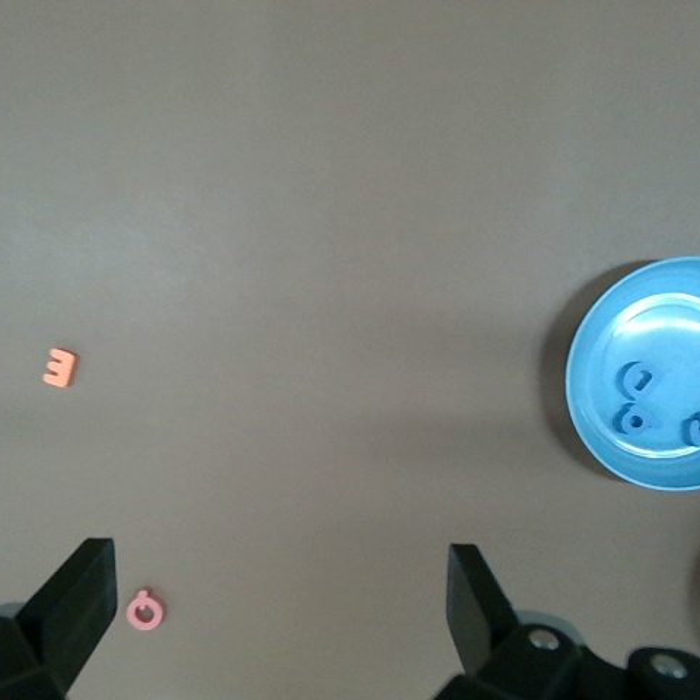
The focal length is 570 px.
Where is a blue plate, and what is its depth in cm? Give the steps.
Pixel: (674, 356)
Edges: (673, 258), (673, 489)
Size in pixels = 489 - 258 = 231 px
Physical size ≈ 19.6 cm
Distance from the camera = focal length × physical size / size in pixels = 570 × 19.6 / 231 = 48.4 cm
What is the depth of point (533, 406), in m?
0.498
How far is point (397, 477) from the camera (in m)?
0.507
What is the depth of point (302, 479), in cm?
50.8
